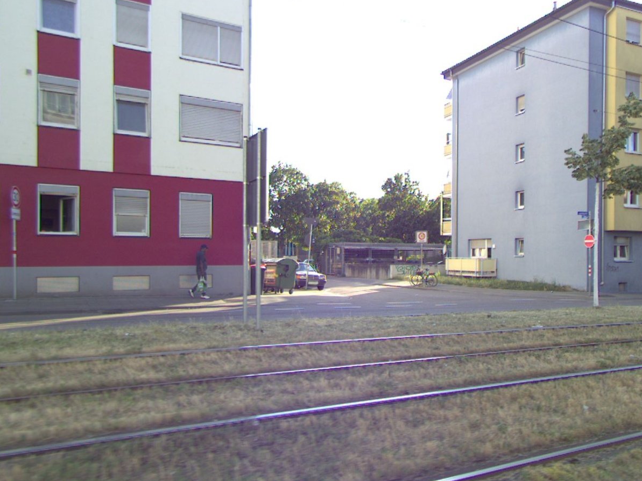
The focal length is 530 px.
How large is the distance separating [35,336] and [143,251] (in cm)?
1060

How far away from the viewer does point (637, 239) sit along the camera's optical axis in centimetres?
2853

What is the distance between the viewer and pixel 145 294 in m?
16.9

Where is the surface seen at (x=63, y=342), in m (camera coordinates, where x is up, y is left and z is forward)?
(-1.28, 3.35, 7.05)

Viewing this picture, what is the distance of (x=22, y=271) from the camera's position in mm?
16453

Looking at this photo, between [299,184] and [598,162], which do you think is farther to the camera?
[299,184]

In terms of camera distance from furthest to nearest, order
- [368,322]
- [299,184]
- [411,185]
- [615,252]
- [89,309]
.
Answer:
[411,185] > [299,184] > [615,252] > [89,309] > [368,322]

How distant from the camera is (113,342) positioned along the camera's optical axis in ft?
23.2

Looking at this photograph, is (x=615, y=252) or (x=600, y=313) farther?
(x=615, y=252)

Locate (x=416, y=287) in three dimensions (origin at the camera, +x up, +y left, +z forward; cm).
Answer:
(-217, -453, 2495)

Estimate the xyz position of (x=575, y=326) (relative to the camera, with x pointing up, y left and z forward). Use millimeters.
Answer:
(-1511, -4660, 9430)

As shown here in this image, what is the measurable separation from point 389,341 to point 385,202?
55.0 meters

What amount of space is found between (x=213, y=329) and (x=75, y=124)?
453 inches

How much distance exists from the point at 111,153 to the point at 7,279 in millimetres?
4778

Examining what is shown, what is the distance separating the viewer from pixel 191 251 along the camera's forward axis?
18.2 meters

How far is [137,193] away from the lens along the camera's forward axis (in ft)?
59.2

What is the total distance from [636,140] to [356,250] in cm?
2592

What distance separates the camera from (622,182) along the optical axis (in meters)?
14.8

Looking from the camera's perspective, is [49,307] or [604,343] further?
[49,307]

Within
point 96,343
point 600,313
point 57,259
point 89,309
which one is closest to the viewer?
point 96,343

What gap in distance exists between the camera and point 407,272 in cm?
3471

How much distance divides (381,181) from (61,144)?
157ft

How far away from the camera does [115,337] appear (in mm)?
7575
